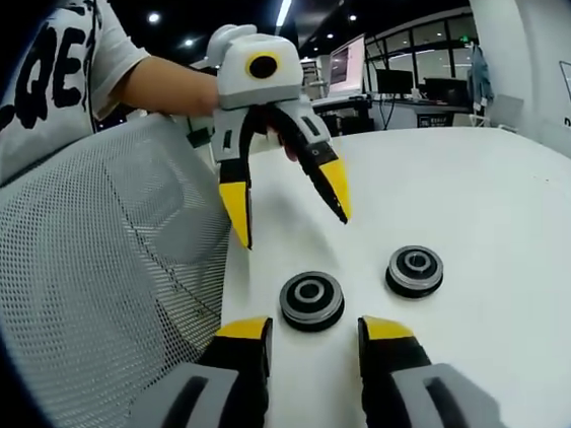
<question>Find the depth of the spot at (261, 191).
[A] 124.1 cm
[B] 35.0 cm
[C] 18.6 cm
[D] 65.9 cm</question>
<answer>B</answer>
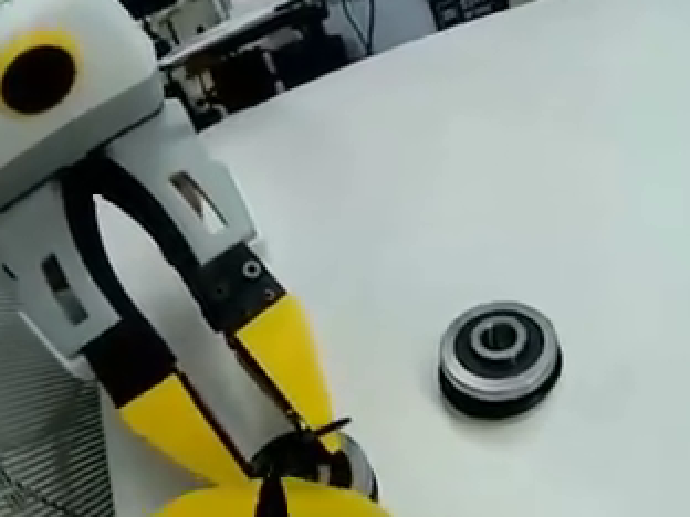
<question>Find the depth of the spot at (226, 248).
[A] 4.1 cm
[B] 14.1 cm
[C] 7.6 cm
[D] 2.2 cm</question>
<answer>B</answer>
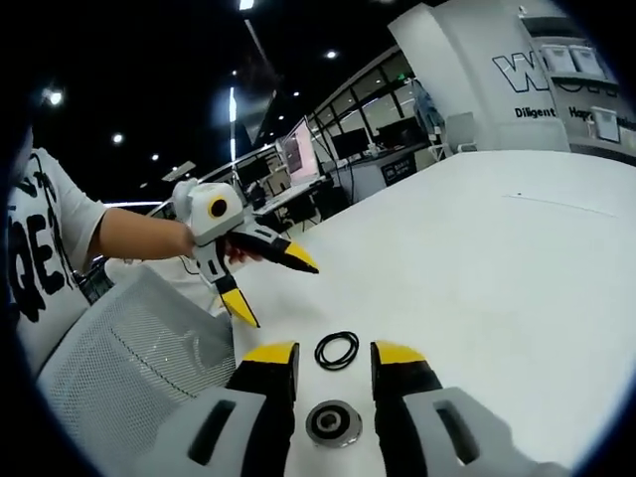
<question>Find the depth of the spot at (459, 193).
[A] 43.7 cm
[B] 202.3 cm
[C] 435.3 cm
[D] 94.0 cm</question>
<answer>A</answer>
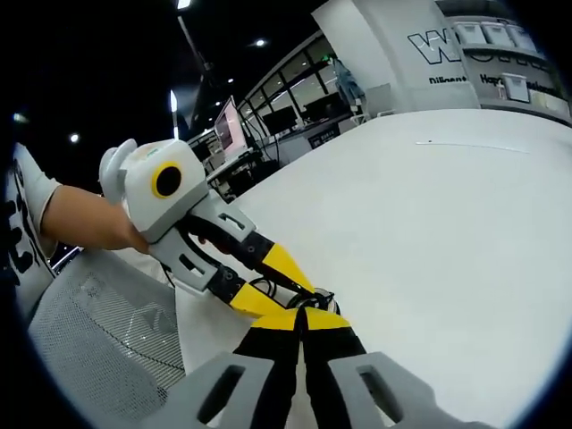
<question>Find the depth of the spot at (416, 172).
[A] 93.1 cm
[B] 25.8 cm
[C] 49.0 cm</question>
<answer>B</answer>
